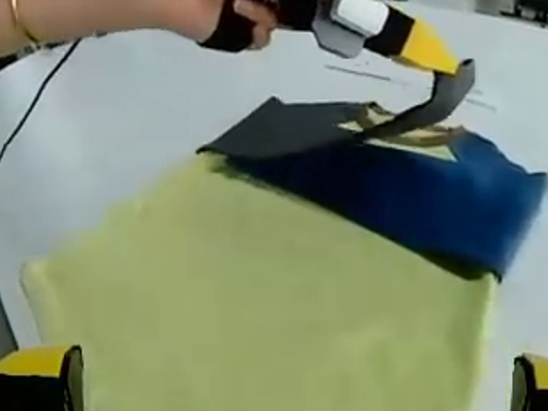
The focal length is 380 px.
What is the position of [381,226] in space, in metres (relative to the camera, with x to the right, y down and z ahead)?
(0.087, 0.018, 0.297)

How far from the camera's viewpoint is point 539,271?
23.4cm

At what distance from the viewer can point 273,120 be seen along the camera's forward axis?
1.535ft

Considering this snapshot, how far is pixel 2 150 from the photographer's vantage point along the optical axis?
55.4cm

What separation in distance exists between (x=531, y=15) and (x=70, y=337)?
360.9 cm

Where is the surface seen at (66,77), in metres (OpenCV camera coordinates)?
(-0.566, -0.335, 0.865)

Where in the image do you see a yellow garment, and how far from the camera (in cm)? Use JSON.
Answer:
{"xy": [260, 322], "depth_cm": 25.0}

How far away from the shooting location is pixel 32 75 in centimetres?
99.8

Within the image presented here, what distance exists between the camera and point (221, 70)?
2.161 ft

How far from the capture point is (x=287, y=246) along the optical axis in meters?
0.301

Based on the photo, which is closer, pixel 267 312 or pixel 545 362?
pixel 545 362

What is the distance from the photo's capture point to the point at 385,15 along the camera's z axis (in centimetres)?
19.4

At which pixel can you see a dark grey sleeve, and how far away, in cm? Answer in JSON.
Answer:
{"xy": [287, 132], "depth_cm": 43.7}

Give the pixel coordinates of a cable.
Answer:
(22,121)

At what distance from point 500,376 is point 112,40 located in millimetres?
1358

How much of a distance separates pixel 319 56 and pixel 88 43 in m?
1.018

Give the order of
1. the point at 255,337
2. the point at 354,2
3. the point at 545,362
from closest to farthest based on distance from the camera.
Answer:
the point at 545,362, the point at 354,2, the point at 255,337

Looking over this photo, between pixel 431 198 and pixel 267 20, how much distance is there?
204 mm

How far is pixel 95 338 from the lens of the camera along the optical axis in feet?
0.825

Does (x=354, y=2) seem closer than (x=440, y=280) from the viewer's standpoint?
Yes
